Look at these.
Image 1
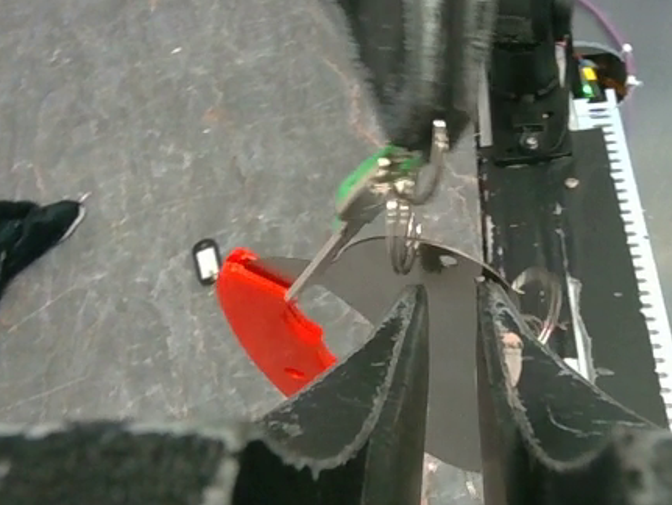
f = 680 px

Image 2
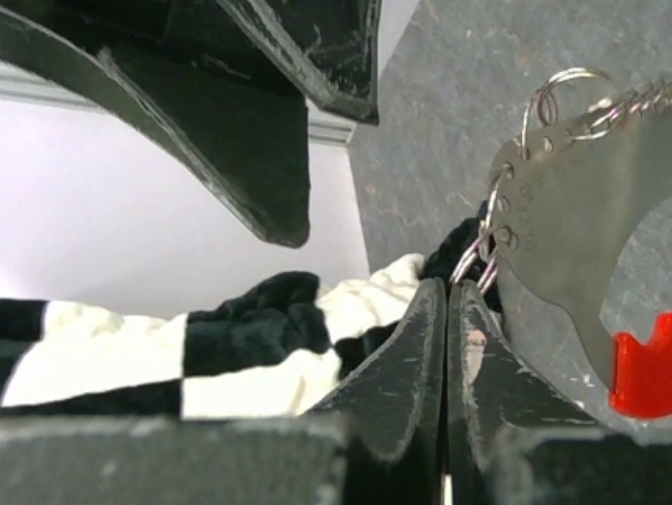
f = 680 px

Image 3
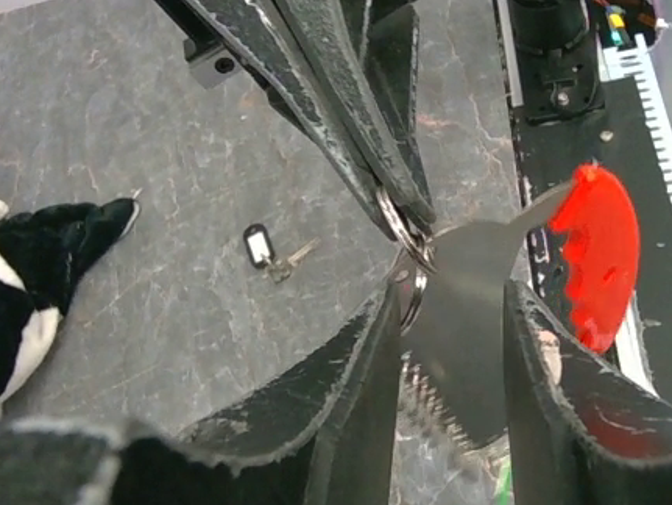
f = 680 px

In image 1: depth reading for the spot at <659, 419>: 16.7 in.
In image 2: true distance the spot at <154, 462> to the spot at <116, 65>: 7.5 in.
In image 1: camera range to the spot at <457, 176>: 23.0 in.
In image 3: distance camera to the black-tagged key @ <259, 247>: 23.8 in.
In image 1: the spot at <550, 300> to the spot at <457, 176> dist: 5.8 in.
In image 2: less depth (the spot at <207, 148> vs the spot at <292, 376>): The spot at <207, 148>.
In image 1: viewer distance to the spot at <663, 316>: 18.2 in.
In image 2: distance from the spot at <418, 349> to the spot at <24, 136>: 39.5 in.
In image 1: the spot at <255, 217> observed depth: 24.2 in.
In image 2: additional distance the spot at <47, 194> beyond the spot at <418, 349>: 33.8 in.
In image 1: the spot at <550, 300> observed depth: 19.5 in.
